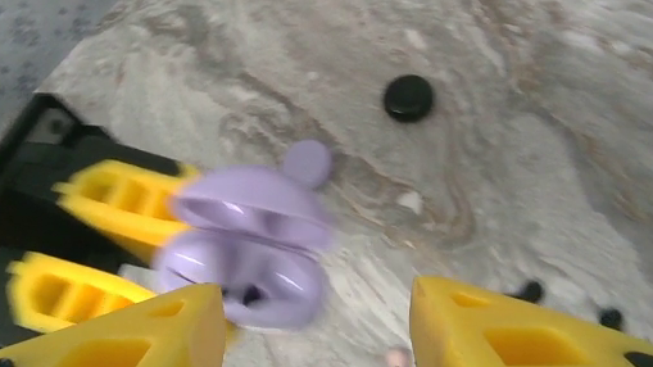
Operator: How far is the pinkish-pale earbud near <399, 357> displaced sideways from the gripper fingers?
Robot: 2.5in right
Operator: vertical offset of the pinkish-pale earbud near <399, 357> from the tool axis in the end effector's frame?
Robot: 10.0in down
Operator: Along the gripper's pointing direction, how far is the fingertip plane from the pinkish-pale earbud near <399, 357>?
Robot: about 7.3in
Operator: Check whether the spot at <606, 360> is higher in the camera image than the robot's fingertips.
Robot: no
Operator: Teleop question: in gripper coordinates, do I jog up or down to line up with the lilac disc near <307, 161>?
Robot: down
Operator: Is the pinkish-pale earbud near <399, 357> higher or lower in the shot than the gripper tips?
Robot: lower
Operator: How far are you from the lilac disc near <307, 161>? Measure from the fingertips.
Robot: about 14.8in
